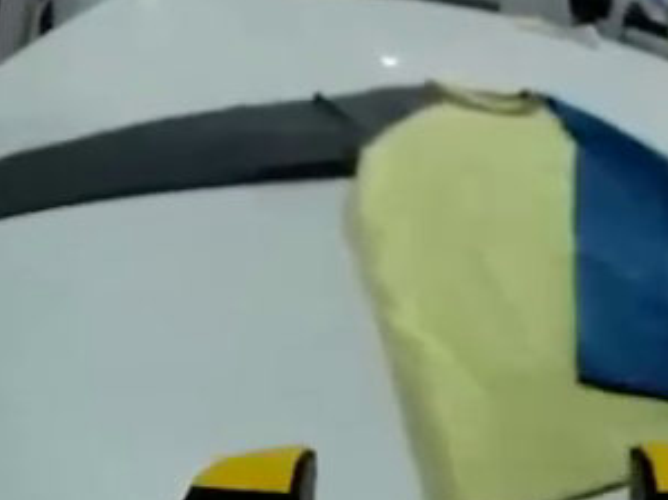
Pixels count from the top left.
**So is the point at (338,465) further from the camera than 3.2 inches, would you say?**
Yes.

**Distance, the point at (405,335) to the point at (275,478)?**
About 13.3 centimeters apart.

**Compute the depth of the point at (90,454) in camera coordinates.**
The depth is 16.3 centimeters.

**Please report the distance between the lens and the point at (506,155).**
About 38.5 centimeters.

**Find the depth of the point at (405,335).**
Depth: 21.9 centimeters.

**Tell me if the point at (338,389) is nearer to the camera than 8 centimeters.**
No.

